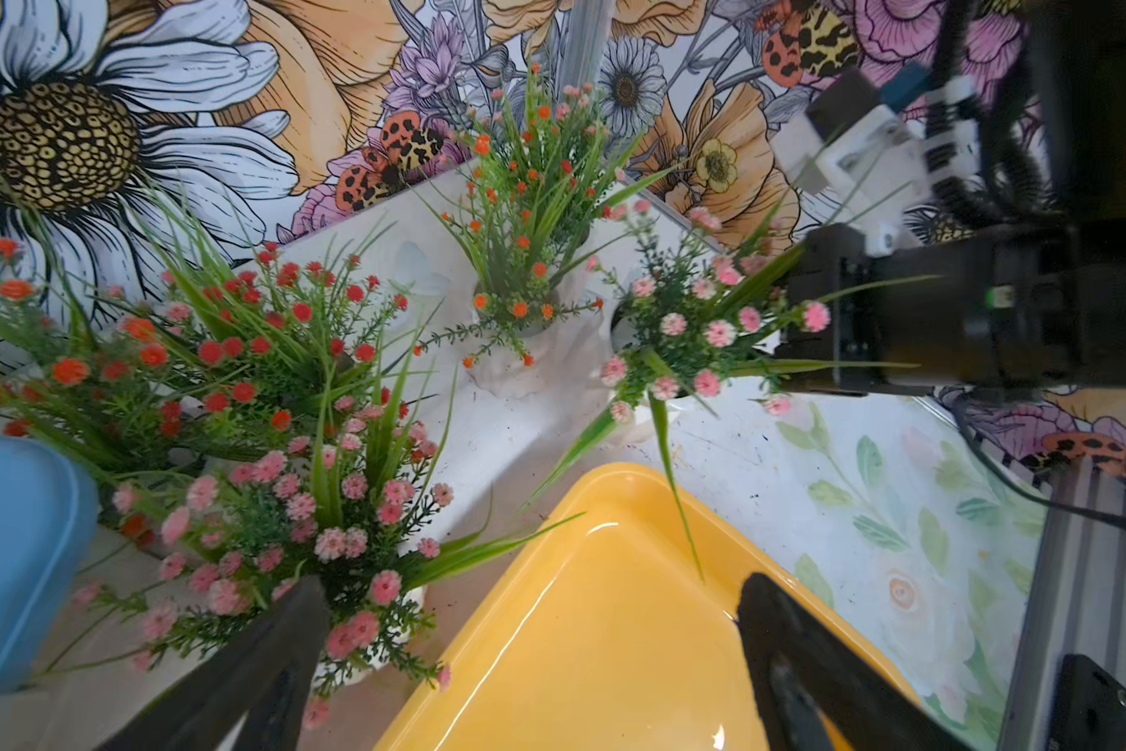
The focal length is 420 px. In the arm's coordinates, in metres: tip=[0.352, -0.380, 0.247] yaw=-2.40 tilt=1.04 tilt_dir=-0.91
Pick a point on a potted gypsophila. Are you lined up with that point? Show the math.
Potted gypsophila: pixel (328, 509)
Going straight down, the gripper lands at: (497, 630)
Offset right in the picture ≈ -0.080 m
Offset up in the picture ≈ 0.040 m
Picture right, in the arm's axes = (cos(yaw), sin(yaw)) = (cos(-2.40), sin(-2.40)) = (-0.737, -0.675)
Picture up, in the arm's axes = (-sin(yaw), cos(yaw)) = (0.675, -0.737)
Move = offset right × picture right + offset up × picture up = -0.080 × (-0.737, -0.675) + 0.040 × (0.675, -0.737) = (0.086, 0.025) m
Goal = tip + move = (0.352, -0.380) + (0.086, 0.025) = (0.438, -0.355) m
Length of the move = √(0.086² + 0.025²) = 0.090 m
Lined up (within 0.02 m)? 0.090 ≥ 0.02, so no
